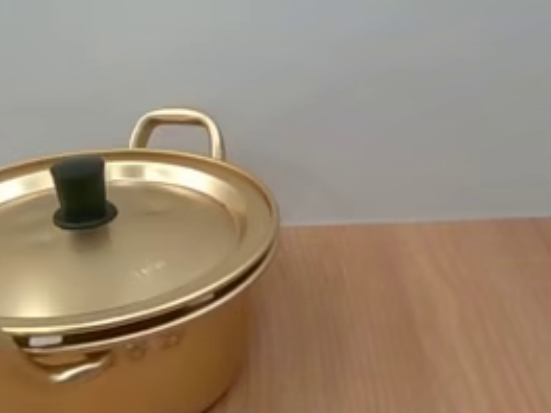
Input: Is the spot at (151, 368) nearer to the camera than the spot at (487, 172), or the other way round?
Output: the spot at (151, 368)
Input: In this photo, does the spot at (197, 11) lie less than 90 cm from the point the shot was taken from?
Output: yes
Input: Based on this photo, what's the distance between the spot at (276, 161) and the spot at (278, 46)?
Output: 6.9 cm
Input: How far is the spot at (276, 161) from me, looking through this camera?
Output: 48.7 cm
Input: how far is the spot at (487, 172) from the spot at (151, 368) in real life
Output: 26.7 cm
